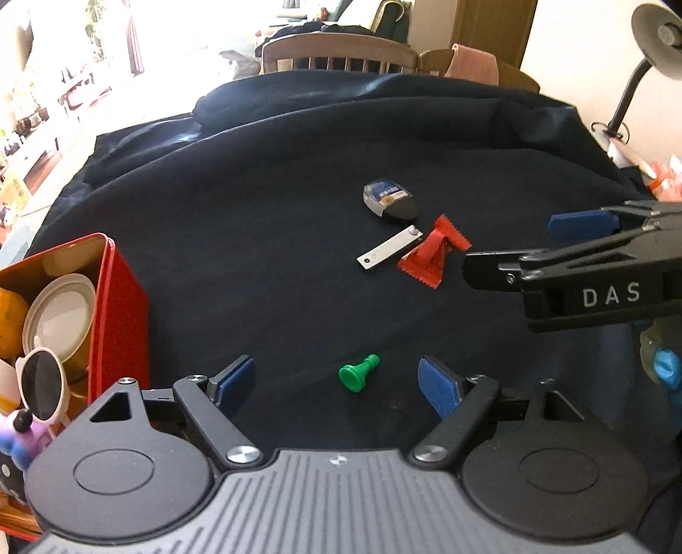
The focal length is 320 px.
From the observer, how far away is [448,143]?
1.088 ft

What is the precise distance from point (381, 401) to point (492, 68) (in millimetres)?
1044

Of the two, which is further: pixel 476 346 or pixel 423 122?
pixel 423 122

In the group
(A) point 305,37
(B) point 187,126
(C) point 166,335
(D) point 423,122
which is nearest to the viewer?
(C) point 166,335

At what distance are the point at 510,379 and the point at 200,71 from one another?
12.096 ft

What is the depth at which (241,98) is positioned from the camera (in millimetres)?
343

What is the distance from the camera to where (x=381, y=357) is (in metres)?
0.194

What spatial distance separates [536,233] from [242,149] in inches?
11.58

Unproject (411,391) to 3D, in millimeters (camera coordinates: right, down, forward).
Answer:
(45, 64, 181)

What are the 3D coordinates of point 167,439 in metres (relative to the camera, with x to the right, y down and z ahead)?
(-0.039, 0.036, 0.060)

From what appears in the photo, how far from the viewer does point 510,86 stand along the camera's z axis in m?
0.790

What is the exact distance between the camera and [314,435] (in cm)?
16.4

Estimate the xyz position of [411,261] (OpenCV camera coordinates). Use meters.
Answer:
(0.056, -0.018, 0.236)

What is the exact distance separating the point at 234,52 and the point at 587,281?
96.43 inches

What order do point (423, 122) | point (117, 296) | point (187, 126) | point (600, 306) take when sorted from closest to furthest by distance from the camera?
1. point (600, 306)
2. point (117, 296)
3. point (423, 122)
4. point (187, 126)

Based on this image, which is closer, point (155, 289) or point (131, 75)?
point (155, 289)

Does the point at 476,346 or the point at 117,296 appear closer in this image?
the point at 117,296

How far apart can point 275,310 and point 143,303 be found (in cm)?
9.8

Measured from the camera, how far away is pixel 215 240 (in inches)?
9.58

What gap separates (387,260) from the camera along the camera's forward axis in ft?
0.792

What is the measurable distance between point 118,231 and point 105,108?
3.662m

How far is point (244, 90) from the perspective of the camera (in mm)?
346

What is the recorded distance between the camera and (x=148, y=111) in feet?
7.223
